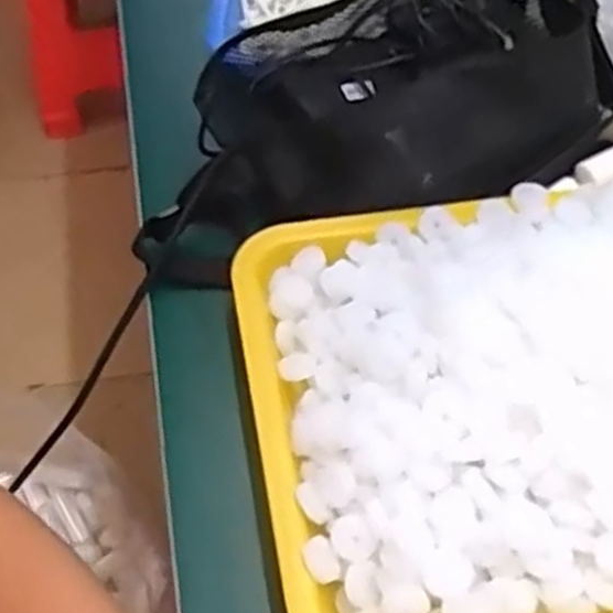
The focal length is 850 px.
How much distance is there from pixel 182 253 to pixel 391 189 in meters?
0.133

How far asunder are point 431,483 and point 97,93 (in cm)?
144.5

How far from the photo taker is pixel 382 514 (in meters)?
0.386

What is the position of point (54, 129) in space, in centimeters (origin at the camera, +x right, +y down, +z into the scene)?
(-52.9, -36.7, 175.7)

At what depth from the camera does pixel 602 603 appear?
1.244 ft

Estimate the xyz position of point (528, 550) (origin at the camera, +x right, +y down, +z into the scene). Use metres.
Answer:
(0.097, 0.109, 0.385)

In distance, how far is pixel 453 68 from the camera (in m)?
0.498

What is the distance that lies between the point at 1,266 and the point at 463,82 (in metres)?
1.224

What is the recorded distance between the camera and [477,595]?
37.7cm

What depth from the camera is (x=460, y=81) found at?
0.500m

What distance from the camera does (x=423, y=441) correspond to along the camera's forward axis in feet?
1.289

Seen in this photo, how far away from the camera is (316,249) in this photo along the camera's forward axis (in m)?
0.502

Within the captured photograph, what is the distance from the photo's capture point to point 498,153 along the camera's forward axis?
521mm

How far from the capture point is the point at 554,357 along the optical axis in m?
0.406

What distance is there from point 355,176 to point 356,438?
17.3 centimetres

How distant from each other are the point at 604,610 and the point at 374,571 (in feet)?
0.324

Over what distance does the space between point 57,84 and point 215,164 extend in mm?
1359

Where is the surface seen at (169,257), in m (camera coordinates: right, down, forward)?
(-0.086, -0.030, 0.525)
